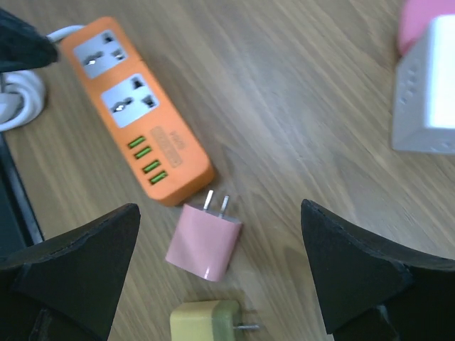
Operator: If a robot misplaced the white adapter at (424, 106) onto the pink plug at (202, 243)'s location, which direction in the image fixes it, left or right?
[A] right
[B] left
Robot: A
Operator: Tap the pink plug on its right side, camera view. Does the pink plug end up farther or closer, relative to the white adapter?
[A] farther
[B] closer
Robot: A
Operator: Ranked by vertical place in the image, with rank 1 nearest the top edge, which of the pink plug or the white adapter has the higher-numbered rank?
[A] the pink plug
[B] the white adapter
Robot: A
